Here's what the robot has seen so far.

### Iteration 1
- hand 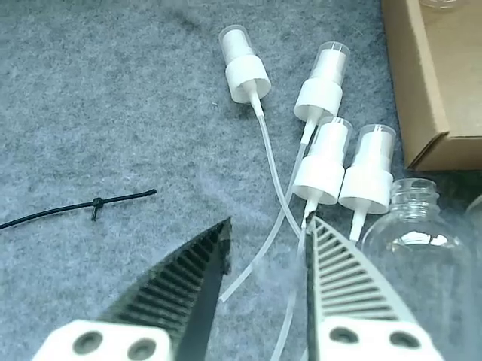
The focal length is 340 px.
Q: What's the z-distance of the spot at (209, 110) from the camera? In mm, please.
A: 203
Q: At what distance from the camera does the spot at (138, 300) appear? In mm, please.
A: 91
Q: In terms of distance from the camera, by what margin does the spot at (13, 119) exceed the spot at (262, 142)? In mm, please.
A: 31
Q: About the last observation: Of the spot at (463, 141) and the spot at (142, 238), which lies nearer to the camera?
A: spot at (463, 141)

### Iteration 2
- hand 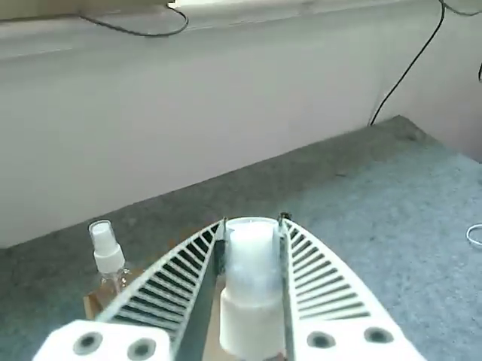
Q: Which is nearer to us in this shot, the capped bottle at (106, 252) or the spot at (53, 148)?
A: capped bottle at (106, 252)
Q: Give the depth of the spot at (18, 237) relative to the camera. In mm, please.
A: 441

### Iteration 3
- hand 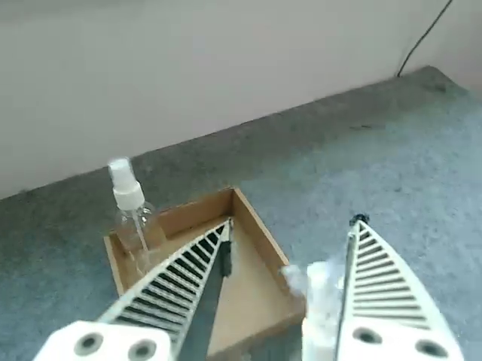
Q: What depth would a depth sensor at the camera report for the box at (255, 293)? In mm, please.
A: 346

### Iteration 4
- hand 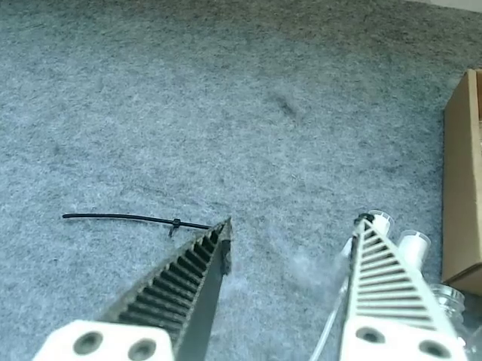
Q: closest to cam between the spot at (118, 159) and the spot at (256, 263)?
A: spot at (256, 263)
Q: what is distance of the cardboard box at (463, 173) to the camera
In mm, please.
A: 209
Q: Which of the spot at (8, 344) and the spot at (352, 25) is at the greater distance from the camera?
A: spot at (352, 25)

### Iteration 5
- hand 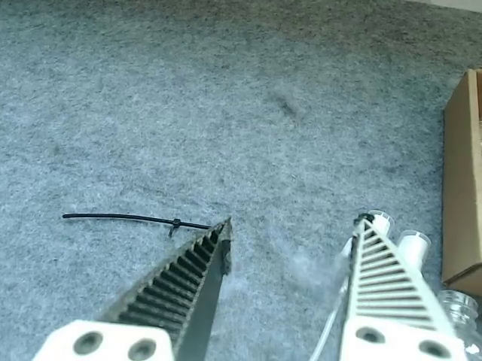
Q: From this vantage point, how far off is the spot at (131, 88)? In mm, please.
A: 290
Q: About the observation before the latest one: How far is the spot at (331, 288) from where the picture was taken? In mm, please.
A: 201
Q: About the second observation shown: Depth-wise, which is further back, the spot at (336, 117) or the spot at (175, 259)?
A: spot at (336, 117)
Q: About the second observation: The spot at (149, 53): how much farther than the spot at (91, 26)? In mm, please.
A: 74
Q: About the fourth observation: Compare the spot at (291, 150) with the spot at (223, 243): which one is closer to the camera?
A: spot at (223, 243)
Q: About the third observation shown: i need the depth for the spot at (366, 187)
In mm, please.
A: 451
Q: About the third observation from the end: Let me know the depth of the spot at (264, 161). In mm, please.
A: 486
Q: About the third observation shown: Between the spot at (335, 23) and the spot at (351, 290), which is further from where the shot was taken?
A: spot at (335, 23)
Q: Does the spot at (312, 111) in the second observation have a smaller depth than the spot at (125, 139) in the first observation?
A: No.
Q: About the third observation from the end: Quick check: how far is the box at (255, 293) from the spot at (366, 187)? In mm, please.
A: 211
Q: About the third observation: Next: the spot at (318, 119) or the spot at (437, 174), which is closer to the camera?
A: spot at (437, 174)
